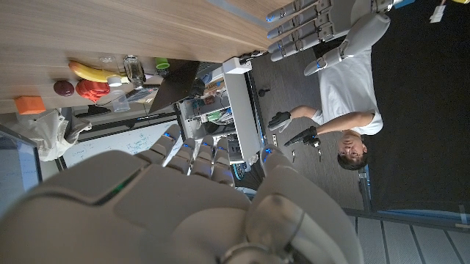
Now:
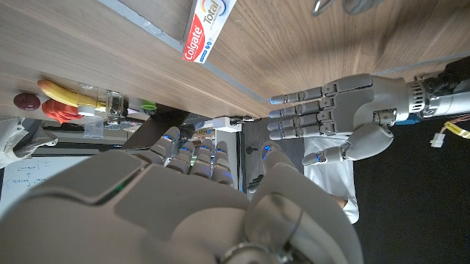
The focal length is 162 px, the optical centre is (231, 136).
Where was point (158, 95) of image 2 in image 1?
[170, 48]
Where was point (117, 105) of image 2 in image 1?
[136, 71]
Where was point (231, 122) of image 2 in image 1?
[241, 62]
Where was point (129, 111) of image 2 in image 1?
[146, 76]
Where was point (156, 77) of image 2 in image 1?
[167, 27]
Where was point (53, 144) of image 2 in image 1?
[90, 128]
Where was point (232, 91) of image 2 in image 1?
[237, 23]
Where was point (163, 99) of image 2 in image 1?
[174, 52]
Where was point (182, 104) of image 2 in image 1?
[192, 53]
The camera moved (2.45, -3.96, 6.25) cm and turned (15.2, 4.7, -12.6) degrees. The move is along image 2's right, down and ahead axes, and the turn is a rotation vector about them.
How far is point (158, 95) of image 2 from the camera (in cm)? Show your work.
Match in image 1: (170, 48)
Lens distortion: small, but non-square pixels can throw off triangulation
Depth by eye ~ 45.0 cm
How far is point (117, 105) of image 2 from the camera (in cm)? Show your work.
Match in image 1: (136, 71)
Lens distortion: small, but non-square pixels can throw off triangulation
Depth by eye ~ 51.1 cm
